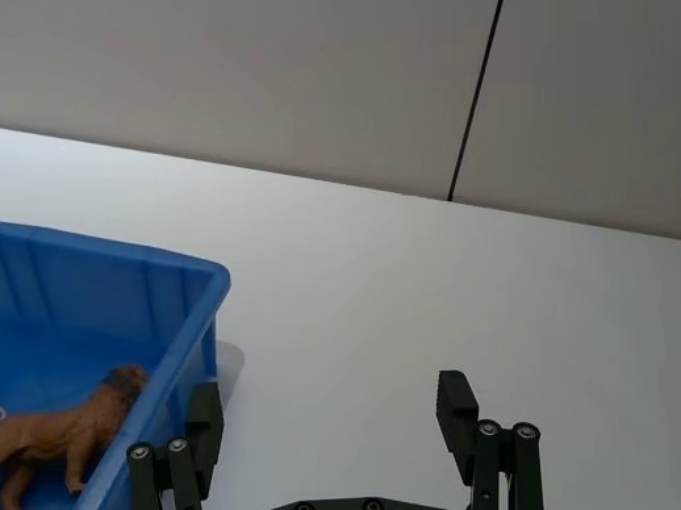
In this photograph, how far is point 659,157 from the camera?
47.2 centimetres

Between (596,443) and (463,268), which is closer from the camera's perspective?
(596,443)

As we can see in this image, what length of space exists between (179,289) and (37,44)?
0.364m

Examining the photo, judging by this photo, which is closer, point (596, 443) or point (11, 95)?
point (596, 443)

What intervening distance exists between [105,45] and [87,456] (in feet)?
1.322

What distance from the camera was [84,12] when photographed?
0.473 metres

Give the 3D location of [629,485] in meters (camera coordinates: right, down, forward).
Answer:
(0.161, 0.129, 0.293)

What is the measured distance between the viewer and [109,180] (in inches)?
19.16

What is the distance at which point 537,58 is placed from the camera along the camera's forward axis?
1.454ft

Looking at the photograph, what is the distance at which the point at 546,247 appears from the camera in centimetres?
46.2

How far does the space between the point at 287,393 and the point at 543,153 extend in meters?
0.334

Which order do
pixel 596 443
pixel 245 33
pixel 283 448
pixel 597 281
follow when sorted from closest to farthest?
pixel 283 448 → pixel 596 443 → pixel 597 281 → pixel 245 33

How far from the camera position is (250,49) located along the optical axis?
0.477 meters

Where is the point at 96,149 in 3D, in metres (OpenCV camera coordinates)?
(-0.257, -0.112, 0.533)

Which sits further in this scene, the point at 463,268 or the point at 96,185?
the point at 96,185

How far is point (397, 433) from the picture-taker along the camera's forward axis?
0.304 metres

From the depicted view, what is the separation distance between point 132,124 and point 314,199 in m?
0.216

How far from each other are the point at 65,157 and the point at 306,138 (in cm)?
24.8

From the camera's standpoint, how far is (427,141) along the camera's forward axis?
0.503 meters

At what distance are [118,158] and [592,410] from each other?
0.475 m

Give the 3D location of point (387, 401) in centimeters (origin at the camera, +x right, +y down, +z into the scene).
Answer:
(2.9, 9.1, 32.1)

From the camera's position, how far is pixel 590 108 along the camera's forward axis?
0.458 meters

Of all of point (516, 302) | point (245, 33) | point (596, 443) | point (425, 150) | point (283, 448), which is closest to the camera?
point (283, 448)
